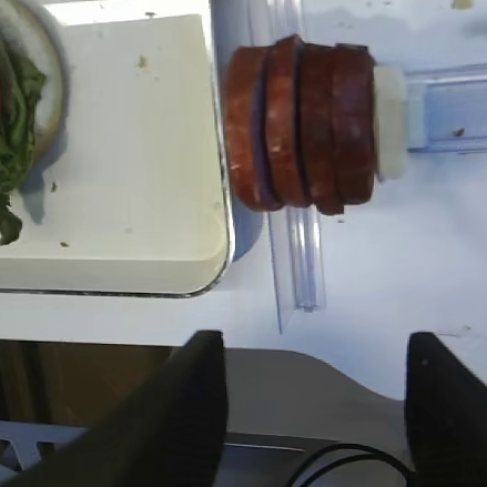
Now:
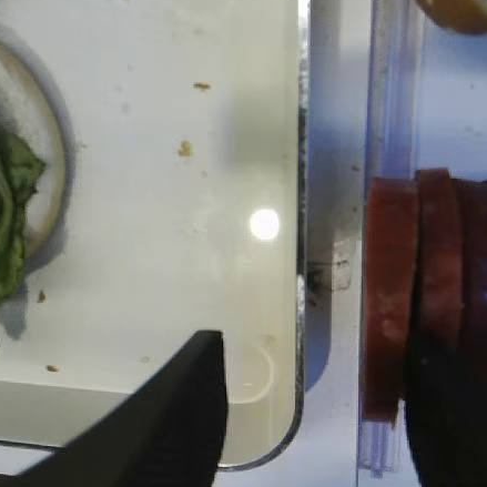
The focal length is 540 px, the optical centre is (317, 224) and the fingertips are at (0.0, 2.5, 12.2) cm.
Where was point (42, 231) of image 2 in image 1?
[47, 129]
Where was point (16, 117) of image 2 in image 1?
[25, 44]
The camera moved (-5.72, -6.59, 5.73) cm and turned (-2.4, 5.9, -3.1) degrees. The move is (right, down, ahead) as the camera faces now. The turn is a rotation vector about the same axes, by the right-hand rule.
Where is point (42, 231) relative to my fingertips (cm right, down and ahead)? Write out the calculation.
Match in image 1: (47, 129)
Lens distortion: small
With the camera's turn undone = (47, 129) rotated by (2.4, -5.9, 3.1) degrees = (-23, 82)
Shift in y = 82 - 231 = -149 px
Pixels from centre = 82 - 224 = -142 px
Depth = (focal length × move down - pixels from centre × move ahead) / shift = (540 × (-6.59) - (-142) × 5.73) / (-149) = (-3558.6 - (-813.66)) / (-149) = -2744.94 / (-149) = 18.4 cm
Right of the camera = (x - centre x) × depth / focal length = (42 - 317) × 18.4 / 540 = -9.4 cm
Down from the camera = (y - centre y) × depth / focal length = (231 - 224) × 18.4 / 540 = 0.2 cm
From the fingertips = (right, down, depth) - fingertips = (-9.4, 0.2, 18.4) - (0.0, 2.5, 12.2) = (-9.4, -2.3, 6.2) cm
Between the fingers? no
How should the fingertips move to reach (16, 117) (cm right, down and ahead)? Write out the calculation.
Match in image 1: (25, 44)
Lens distortion: small
With the camera's turn undone = (25, 44) rotated by (2.4, -5.9, 3.1) degrees = (-45, -13)
Shift in y = -13 - 117 = -130 px
Pixels from centre = -13 - 224 = -237 px
Depth = (focal length × move down - pixels from centre × move ahead) / shift = (540 × (-6.59) - (-237) × 5.73) / (-130) = (-3558.6 - (-1358.01)) / (-130) = -2200.59 / (-130) = 16.9 cm
Right of the camera = (x - centre x) × depth / focal length = (16 - 317) × 16.9 / 540 = -9.4 cm
Down from the camera = (y - centre y) × depth / focal length = (117 - 224) × 16.9 / 540 = -3.3 cm
From the fingertips = (right, down, depth) - fingertips = (-9.4, -3.3, 16.9) - (0.0, 2.5, 12.2) = (-9.4, -5.8, 4.7) cm
Between the fingers? no
